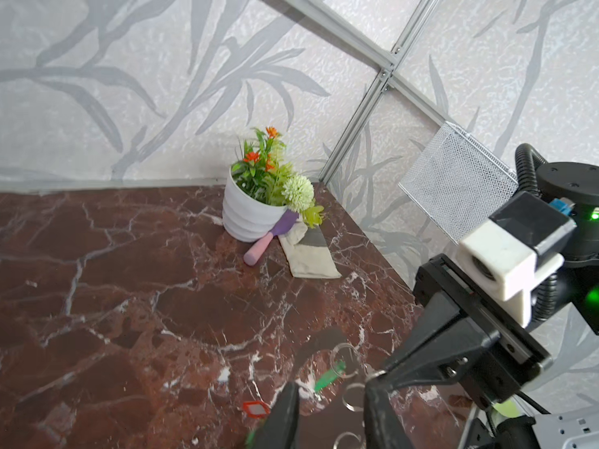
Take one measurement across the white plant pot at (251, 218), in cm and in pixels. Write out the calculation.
Real size ≈ 10.1 cm
Edge pixels: (223, 200), (270, 229)
Size in the image = √((270 − 223)² + (229 − 200)²) = 55 px
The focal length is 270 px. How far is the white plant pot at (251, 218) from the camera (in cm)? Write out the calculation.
Depth = focal length × real size ÷ size in the image = 270 × 10.1 ÷ 55 = 49.6 cm
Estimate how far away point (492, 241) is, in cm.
14.2
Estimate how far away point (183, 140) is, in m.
0.558
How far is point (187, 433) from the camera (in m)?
0.324
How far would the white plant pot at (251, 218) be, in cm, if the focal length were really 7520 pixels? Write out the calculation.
Depth = focal length × real size ÷ size in the image = 7520 × 10.1 ÷ 55 = 1380.9 cm
